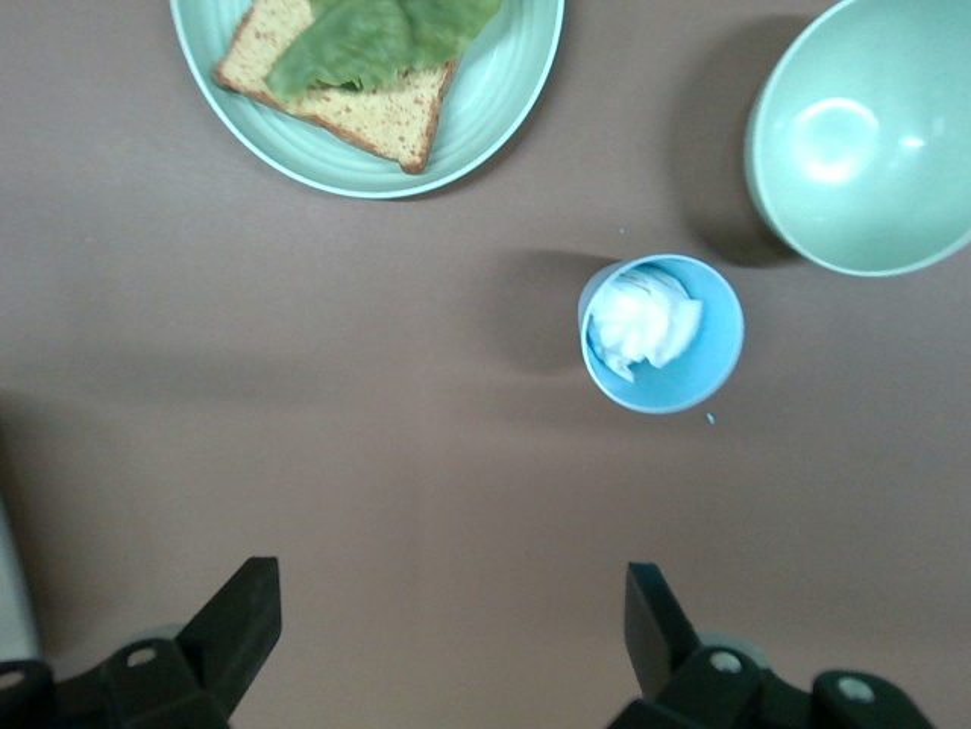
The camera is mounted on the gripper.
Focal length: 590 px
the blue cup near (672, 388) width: 8.4cm
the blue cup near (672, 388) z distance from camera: 30.7cm
